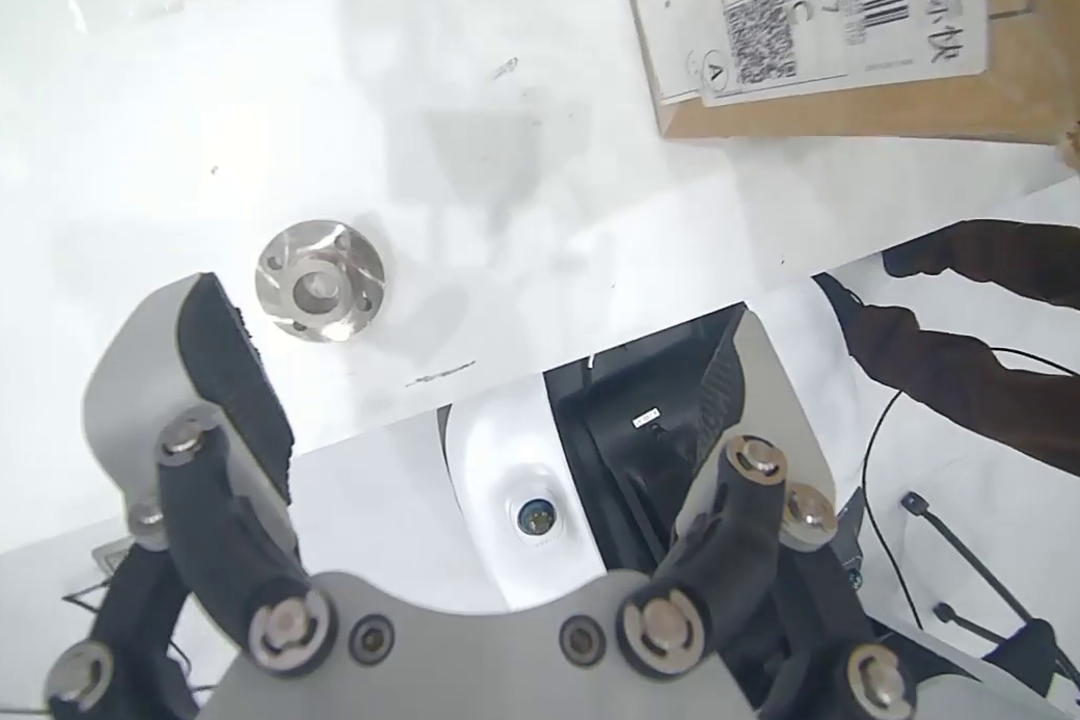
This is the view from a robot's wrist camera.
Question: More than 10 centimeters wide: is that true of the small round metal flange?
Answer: no

